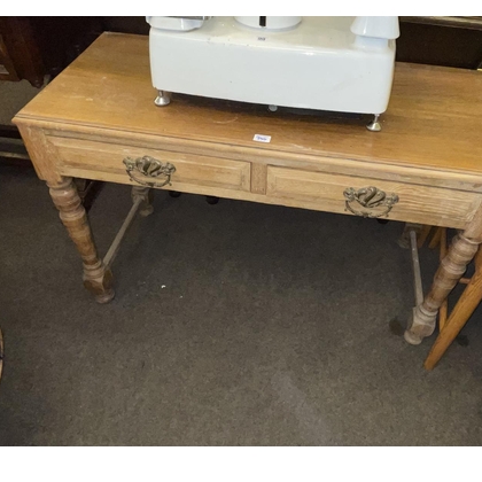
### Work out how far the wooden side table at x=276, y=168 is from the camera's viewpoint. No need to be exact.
137 cm from the camera.

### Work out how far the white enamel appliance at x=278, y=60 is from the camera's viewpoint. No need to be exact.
129 cm from the camera.

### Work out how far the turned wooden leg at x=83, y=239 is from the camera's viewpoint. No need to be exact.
167 cm from the camera.

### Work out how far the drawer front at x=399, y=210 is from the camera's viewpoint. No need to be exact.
140 cm from the camera.

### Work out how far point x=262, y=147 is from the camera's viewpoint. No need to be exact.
134 cm from the camera.

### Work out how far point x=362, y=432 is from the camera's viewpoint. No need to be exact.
163 cm from the camera.

